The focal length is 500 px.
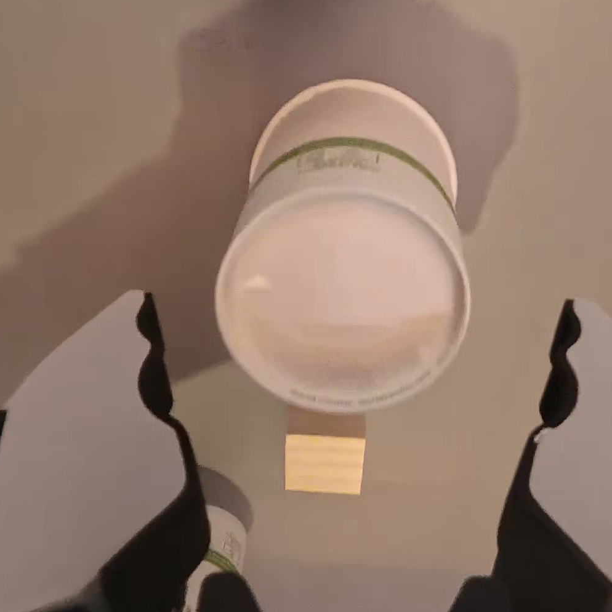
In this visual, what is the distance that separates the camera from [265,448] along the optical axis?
29.5 cm

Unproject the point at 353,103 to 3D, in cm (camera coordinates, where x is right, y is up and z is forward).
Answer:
(1.7, 7.0, 17.3)

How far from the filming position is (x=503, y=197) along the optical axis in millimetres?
211

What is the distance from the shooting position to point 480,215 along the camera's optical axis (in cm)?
21.6

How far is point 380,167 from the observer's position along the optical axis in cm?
12.2

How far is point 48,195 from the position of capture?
0.772 feet

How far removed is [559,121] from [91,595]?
21.5 centimetres

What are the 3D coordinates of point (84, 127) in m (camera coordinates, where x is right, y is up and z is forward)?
(-0.090, 0.074, 0.219)

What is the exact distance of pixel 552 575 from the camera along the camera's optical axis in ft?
0.20

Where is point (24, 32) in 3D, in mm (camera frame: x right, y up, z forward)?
(-105, 104, 205)

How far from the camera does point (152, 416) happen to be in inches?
3.36

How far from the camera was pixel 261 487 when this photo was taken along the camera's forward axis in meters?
0.31

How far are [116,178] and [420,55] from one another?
0.453ft

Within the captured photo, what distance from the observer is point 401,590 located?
0.35 meters
